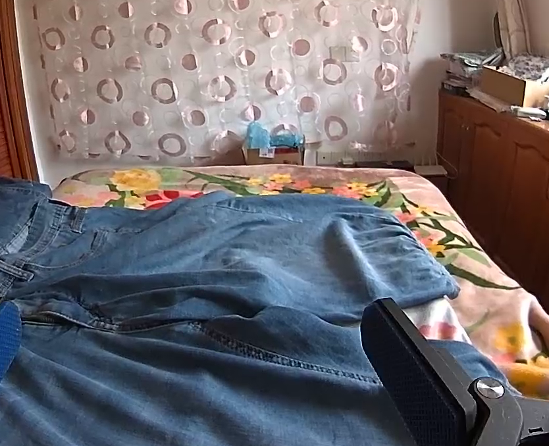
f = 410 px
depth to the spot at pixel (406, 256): 48cm
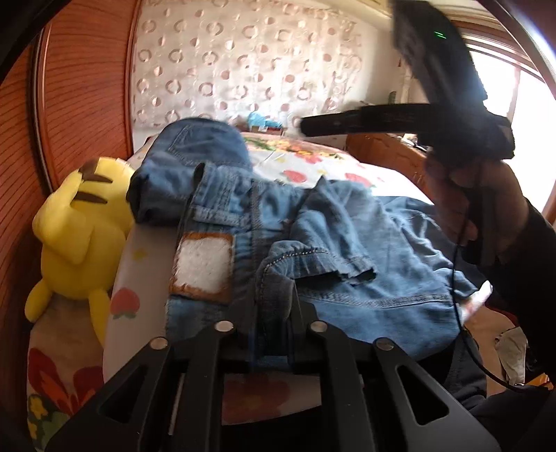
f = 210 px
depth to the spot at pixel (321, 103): 180cm
